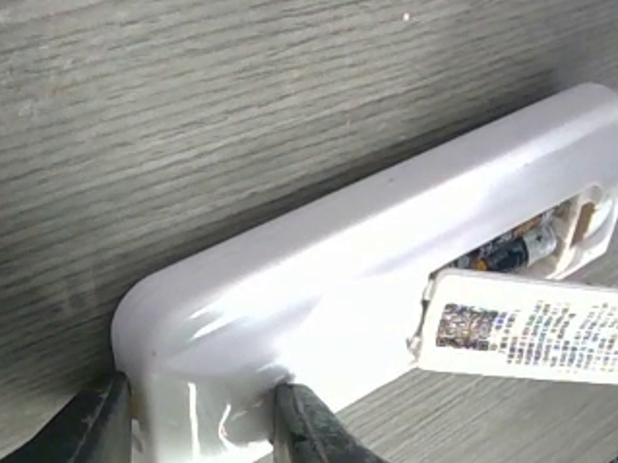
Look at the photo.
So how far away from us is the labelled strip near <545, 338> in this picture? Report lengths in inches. It's about 6.6 inches away.
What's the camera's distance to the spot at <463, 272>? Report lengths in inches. Its depth is about 6.4 inches.
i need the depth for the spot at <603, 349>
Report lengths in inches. 6.7 inches from the camera.
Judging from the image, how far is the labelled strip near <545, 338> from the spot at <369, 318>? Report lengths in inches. 1.4 inches or so.
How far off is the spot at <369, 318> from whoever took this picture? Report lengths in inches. Somewhere near 6.2 inches.
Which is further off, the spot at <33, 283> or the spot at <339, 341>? My answer is the spot at <339, 341>.
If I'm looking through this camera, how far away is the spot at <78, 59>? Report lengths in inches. Close to 4.5 inches.
